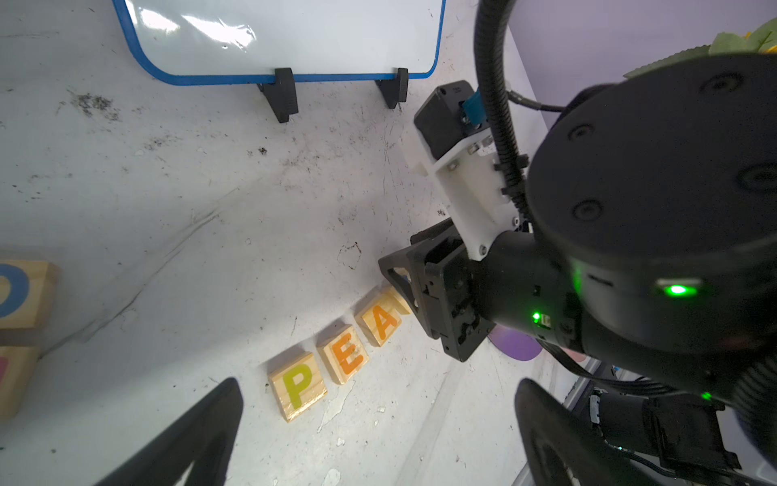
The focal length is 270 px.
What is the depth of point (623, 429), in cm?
36.1
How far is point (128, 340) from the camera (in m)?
0.153
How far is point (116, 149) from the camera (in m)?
0.172
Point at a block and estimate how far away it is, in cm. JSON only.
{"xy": [298, 380], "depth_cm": 18.3}
